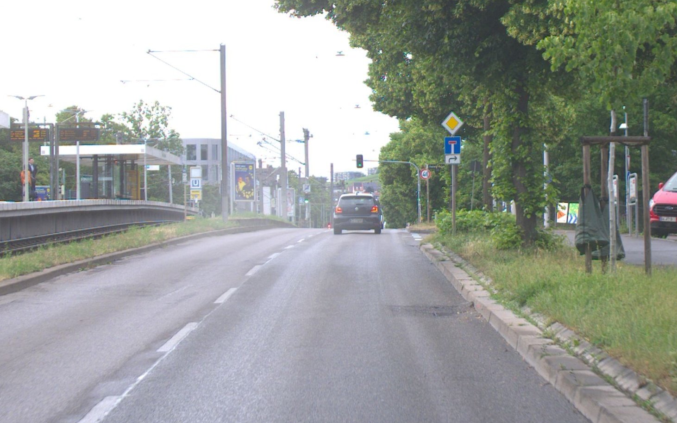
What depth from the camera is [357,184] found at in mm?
55109

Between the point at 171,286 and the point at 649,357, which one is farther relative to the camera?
the point at 171,286

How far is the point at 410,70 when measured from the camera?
6091 cm

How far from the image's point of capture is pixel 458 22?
2958 cm

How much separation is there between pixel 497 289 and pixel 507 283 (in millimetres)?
195

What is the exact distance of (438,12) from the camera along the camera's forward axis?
2889 centimetres

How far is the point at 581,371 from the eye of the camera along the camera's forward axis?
1197 centimetres

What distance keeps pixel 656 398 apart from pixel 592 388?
81cm

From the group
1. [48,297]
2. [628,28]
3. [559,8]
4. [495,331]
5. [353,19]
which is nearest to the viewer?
[495,331]

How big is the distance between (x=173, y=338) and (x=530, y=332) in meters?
3.47

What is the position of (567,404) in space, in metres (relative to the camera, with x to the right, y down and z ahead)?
(1.62, 1.35, 11.22)

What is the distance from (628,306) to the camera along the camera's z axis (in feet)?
49.5

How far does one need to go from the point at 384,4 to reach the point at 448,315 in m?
14.4

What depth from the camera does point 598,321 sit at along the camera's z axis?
563 inches

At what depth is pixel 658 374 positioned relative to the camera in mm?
10806

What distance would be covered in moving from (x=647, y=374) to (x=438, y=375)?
2.27m

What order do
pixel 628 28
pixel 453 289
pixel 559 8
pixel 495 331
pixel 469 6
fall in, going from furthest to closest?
1. pixel 469 6
2. pixel 559 8
3. pixel 453 289
4. pixel 628 28
5. pixel 495 331

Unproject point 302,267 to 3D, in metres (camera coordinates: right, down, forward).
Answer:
(-0.65, 1.00, 28.28)

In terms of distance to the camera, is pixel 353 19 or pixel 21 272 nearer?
pixel 21 272

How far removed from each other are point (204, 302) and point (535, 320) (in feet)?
18.4

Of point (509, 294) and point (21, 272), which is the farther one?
point (21, 272)

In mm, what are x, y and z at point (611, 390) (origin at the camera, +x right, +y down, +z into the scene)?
(1884, 1224, 10956)

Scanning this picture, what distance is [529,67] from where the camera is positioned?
28444mm
